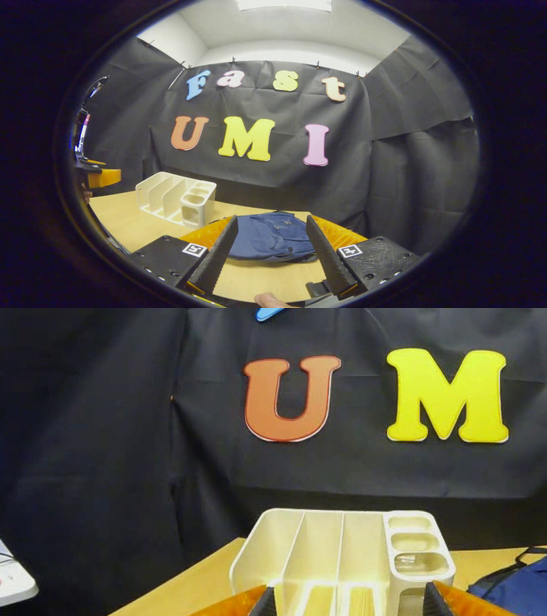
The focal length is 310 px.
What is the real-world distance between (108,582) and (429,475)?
40.25 inches

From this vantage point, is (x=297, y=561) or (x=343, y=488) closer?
(x=297, y=561)

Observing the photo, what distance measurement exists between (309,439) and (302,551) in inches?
15.07

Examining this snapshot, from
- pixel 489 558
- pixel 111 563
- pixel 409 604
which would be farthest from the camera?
pixel 111 563

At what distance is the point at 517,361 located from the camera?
592mm

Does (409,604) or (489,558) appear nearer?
(409,604)

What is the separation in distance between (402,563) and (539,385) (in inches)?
27.30

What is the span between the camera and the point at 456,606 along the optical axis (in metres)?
0.099

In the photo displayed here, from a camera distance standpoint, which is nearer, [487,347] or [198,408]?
[487,347]

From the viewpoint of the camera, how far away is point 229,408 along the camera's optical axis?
93.4 centimetres

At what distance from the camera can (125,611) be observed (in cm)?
46.2

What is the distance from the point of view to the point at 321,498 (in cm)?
83.2

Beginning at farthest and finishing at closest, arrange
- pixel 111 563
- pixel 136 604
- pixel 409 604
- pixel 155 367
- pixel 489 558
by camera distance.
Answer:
pixel 155 367 → pixel 111 563 → pixel 489 558 → pixel 136 604 → pixel 409 604

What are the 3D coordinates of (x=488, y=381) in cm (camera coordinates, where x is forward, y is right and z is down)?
(63.9, 57.5, -26.1)

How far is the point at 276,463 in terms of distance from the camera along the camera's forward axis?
0.879m

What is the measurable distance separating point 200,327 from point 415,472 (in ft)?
3.009

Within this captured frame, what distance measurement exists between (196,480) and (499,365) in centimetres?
102.6

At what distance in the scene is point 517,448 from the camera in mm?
603

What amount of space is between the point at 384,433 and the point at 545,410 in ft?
1.587

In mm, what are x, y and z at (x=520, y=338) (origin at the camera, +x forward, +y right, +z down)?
(584, 687, -428)

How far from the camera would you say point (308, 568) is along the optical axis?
60.9cm

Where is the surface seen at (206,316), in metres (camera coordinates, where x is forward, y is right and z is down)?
(0.981, -0.281, -0.596)

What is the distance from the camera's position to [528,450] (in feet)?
1.917
